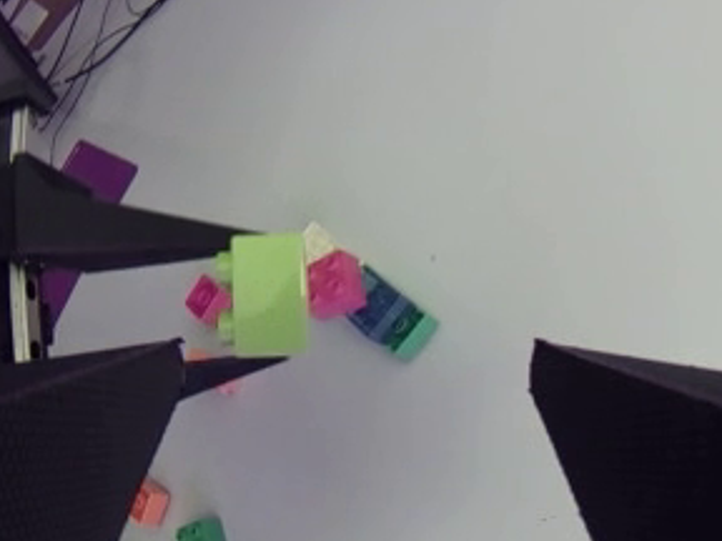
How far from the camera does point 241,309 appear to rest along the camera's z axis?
147 millimetres

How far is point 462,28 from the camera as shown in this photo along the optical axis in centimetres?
44.0

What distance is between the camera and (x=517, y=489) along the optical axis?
287 mm

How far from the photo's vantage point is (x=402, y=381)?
1.157 ft

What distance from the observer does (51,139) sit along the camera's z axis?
2.931 feet

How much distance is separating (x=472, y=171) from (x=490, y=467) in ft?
0.642

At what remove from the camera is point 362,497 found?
1.101ft

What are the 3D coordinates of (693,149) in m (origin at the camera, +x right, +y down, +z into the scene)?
(0.200, -0.068, 0.296)

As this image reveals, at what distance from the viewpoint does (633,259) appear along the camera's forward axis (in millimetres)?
298

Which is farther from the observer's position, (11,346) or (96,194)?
(96,194)

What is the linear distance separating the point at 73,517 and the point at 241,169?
1.570 ft

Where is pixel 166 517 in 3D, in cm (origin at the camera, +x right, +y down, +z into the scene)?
(-15.5, 20.3, 41.4)

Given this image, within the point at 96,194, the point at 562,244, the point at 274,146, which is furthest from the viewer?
the point at 96,194

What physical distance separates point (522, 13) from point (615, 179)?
0.175 metres

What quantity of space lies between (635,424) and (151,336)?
0.491m

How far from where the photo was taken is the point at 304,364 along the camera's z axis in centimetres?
39.9

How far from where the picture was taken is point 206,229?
6.12 inches

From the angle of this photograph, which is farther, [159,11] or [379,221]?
[159,11]

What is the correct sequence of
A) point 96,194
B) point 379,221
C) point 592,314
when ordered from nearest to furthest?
1. point 592,314
2. point 379,221
3. point 96,194

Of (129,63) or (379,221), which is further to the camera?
(129,63)

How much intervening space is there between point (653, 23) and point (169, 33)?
2.251ft

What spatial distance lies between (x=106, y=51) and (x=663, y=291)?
0.982 meters

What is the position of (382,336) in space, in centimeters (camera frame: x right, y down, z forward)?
(1.3, 4.0, 34.3)
